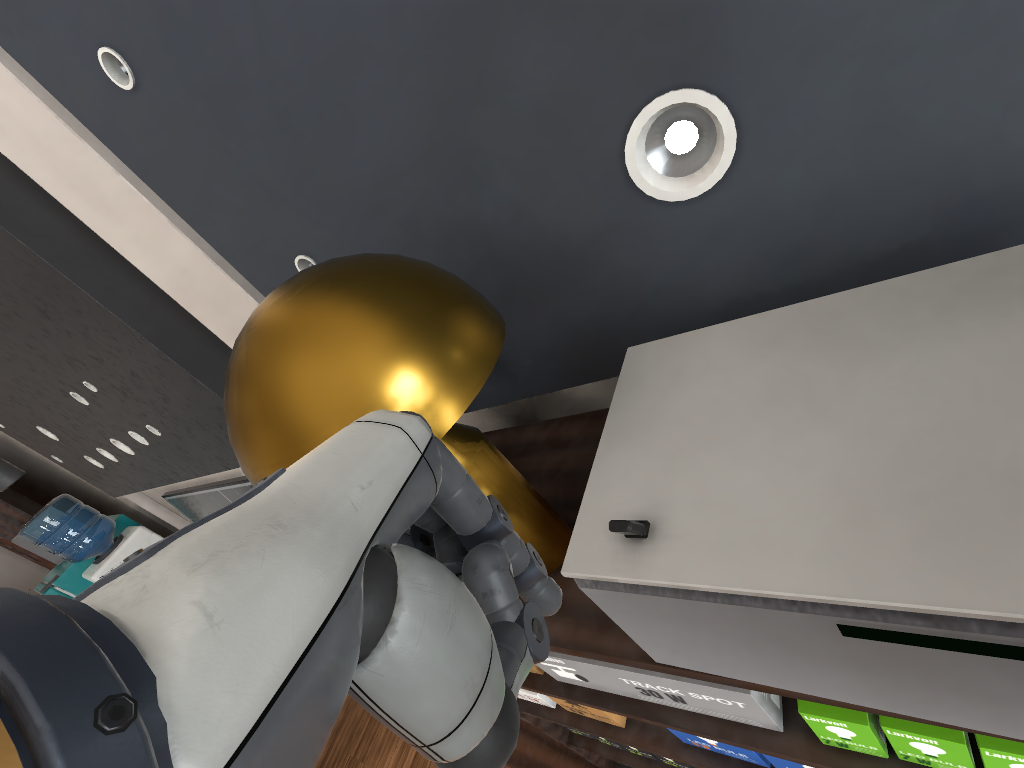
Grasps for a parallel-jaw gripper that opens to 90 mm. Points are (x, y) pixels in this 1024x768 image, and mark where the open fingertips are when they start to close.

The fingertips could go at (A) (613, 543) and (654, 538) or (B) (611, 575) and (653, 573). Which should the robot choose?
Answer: A

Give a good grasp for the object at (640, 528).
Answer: [[606, 523], [667, 549]]

